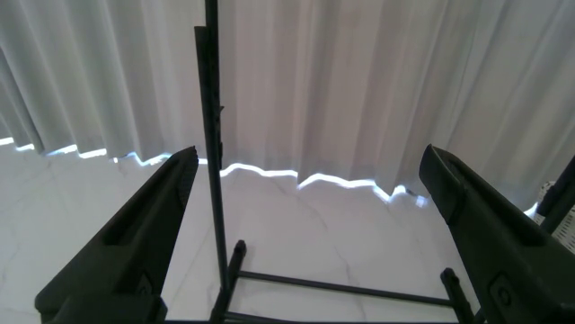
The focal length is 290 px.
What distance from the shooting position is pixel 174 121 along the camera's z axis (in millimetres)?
1398

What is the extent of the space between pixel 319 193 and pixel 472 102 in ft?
2.38

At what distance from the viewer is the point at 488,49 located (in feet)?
3.42

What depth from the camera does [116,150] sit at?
145.3cm

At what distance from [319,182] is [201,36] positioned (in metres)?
1.08

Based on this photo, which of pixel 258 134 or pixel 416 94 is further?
pixel 258 134

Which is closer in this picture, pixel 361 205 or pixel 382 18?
pixel 382 18

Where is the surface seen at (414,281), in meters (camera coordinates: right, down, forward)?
(0.428, 0.396, 0.979)

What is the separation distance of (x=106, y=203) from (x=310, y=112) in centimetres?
93.1

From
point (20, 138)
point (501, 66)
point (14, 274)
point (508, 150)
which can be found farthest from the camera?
point (20, 138)

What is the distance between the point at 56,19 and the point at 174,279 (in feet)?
3.78

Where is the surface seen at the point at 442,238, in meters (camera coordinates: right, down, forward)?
(0.616, 0.299, 1.156)

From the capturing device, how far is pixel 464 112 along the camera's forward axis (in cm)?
116.7

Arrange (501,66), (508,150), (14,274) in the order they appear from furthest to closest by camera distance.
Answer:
1. (508,150)
2. (501,66)
3. (14,274)

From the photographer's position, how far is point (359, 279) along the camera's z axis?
97.3cm

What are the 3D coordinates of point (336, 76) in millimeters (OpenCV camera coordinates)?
(201, -361, 1197)

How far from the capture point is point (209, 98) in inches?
18.19

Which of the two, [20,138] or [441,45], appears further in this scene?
[20,138]

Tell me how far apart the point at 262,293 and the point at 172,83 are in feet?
3.14

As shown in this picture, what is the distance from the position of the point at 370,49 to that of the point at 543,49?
593mm

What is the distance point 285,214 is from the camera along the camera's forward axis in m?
1.22

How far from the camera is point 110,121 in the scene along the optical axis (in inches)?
54.79

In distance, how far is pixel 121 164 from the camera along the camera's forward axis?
4.676 ft
